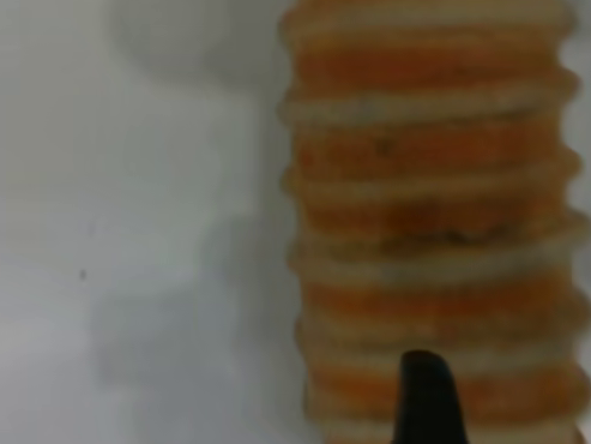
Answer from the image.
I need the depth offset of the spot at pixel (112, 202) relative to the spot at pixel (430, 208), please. approx. 4.2 centimetres
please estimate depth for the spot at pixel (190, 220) approx. 19.0 centimetres
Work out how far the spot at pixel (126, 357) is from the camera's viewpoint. approx. 19.6 centimetres
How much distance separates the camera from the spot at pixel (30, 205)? approx. 18.9 centimetres
